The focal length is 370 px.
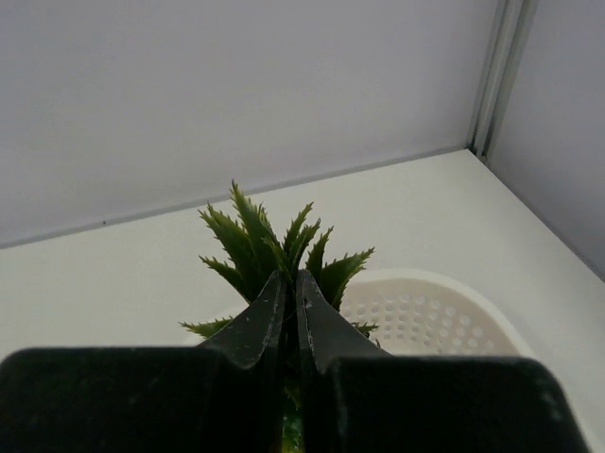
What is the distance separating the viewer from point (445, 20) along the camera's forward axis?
1.418 feet

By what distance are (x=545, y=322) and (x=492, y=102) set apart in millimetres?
315

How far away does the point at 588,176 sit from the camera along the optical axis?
1.285 feet

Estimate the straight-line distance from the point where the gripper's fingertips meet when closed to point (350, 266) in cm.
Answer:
2.4

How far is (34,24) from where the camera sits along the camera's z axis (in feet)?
1.156

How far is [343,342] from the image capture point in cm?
8.0

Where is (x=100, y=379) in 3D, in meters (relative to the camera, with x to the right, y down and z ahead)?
(-0.018, 0.013, 0.032)

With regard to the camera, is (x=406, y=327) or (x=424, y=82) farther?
(x=424, y=82)

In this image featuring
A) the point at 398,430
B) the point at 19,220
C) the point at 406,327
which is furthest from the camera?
the point at 19,220

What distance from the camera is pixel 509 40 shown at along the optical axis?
0.446 meters

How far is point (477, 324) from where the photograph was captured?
260 millimetres

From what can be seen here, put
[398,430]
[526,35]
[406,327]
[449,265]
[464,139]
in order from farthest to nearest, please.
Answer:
[464,139], [526,35], [449,265], [406,327], [398,430]

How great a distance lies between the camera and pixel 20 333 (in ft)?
1.262

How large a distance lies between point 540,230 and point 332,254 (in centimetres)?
23.5

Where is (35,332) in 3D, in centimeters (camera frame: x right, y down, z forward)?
(-28.0, 10.8, 38.4)

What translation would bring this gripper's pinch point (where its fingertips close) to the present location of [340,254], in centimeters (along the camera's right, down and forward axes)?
(4.7, 0.8, 26.8)

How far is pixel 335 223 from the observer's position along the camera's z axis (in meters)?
0.455

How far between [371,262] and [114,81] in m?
0.344

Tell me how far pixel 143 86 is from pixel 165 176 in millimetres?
123

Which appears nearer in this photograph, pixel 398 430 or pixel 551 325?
pixel 398 430

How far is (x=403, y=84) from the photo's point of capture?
478 mm

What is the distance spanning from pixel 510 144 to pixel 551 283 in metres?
0.224

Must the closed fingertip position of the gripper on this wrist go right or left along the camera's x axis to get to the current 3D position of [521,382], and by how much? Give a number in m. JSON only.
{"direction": "right", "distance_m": 0.023}

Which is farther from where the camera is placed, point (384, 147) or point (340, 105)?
point (384, 147)

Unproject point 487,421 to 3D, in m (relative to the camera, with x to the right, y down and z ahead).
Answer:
(0.015, 0.016, 0.030)

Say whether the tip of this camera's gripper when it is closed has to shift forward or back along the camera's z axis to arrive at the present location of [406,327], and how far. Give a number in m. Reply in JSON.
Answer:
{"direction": "forward", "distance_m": 0.159}

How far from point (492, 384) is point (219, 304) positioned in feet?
1.223
